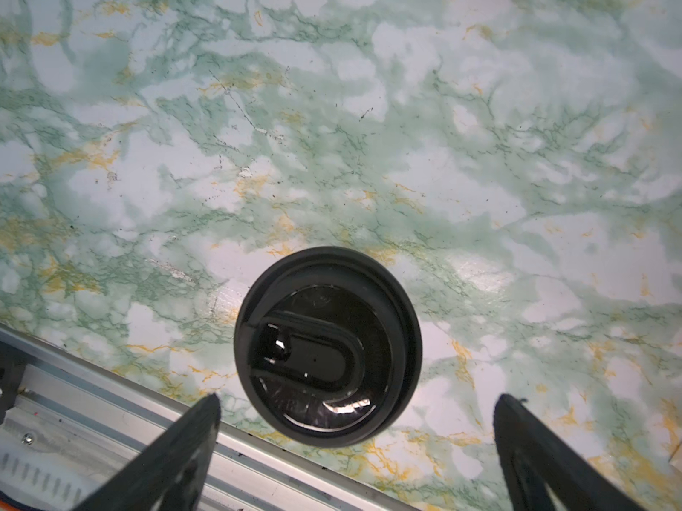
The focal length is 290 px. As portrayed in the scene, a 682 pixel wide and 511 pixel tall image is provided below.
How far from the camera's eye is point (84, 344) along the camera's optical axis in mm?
275

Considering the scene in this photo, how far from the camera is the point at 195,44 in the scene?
0.245 metres

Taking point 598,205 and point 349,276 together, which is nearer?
point 349,276

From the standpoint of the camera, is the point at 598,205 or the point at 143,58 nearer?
the point at 598,205

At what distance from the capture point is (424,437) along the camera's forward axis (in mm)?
244

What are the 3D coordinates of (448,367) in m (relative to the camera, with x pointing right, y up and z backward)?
(0.091, -0.088, -0.238)

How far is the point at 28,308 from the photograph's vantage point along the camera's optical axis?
0.279 meters

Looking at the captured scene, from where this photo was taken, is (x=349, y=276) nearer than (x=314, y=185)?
Yes

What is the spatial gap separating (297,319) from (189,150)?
0.676ft

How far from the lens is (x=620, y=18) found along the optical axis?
20.5 cm

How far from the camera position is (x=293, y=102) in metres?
0.239

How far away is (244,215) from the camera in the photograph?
250 millimetres

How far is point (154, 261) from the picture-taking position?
10.33 inches

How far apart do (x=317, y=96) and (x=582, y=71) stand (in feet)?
0.687

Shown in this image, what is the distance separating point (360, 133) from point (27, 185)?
1.001 ft

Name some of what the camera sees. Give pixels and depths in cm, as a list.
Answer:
- black sip lid (327,345): 12.1 cm

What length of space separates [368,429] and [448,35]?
0.265 meters

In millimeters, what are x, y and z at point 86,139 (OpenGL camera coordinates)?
(-226, 97, -262)
